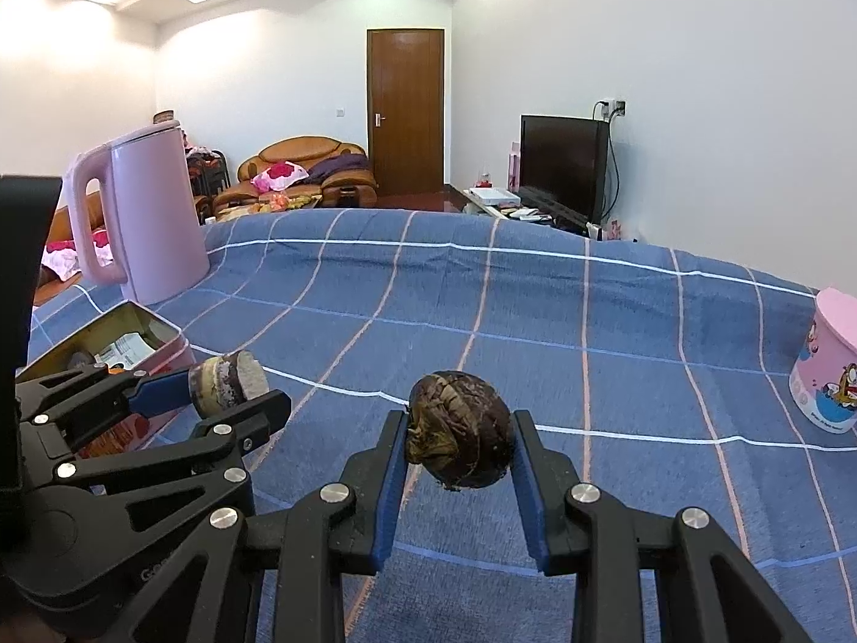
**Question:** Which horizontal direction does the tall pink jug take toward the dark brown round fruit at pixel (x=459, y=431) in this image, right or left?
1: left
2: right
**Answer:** 2

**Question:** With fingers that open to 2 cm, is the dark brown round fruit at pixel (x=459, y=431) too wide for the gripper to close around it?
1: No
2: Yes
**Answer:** 2

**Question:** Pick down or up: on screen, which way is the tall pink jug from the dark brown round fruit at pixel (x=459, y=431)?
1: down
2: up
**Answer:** 2

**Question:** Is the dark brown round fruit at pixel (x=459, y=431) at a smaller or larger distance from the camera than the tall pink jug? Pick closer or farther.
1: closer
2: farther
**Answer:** 1

